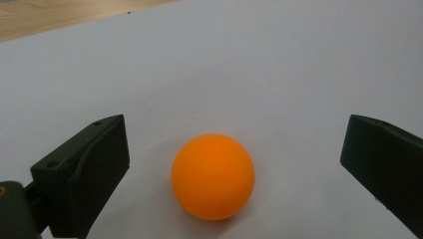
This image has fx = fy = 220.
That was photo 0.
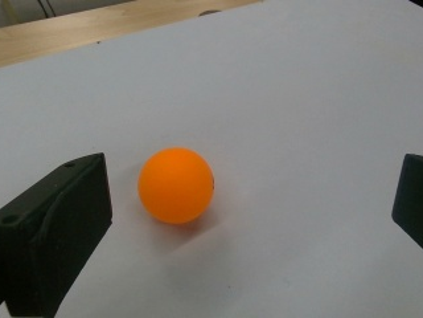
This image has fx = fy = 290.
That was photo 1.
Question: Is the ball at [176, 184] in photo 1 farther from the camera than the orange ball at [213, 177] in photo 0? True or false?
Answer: True

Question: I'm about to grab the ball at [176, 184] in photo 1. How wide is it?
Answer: 3.9 cm

